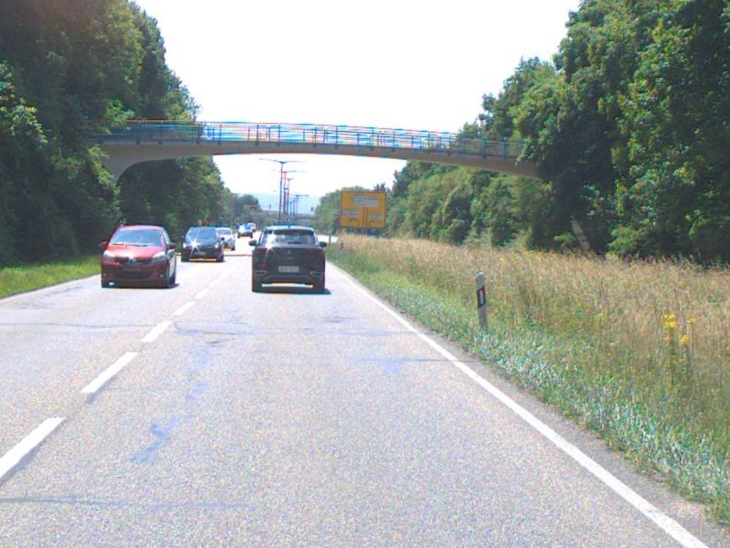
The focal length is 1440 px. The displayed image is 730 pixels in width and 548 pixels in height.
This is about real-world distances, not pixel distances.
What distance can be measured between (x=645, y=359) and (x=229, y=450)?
6727 millimetres

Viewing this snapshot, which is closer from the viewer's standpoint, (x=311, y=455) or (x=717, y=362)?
(x=311, y=455)

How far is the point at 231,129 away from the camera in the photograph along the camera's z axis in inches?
3120

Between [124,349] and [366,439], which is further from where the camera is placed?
[124,349]

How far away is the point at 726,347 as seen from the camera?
581 inches

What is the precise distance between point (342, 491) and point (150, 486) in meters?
1.13

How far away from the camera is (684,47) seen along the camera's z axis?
48653 mm

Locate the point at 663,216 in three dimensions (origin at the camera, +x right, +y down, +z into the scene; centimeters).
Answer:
(1177, -219, 5711)

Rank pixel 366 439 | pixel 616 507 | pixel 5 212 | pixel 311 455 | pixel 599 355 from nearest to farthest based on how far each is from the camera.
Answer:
1. pixel 616 507
2. pixel 311 455
3. pixel 366 439
4. pixel 599 355
5. pixel 5 212

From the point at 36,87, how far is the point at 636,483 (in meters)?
47.3

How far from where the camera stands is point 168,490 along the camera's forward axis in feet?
27.7

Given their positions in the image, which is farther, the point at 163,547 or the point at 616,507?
the point at 616,507

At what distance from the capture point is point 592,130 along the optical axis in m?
72.7

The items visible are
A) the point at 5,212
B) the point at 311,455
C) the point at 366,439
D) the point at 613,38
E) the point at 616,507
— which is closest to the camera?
the point at 616,507

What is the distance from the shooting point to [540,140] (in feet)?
248

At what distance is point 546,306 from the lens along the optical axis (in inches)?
906

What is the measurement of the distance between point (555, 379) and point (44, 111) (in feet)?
136

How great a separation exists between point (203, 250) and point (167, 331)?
42283 mm

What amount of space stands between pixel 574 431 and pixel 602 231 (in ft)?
203

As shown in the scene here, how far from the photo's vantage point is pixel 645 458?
9.47 meters

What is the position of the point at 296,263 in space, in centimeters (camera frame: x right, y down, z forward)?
(-158, -23, 3304)

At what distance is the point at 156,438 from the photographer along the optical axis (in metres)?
10.3

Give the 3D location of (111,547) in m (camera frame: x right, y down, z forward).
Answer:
(-1.20, 1.23, 6.81)
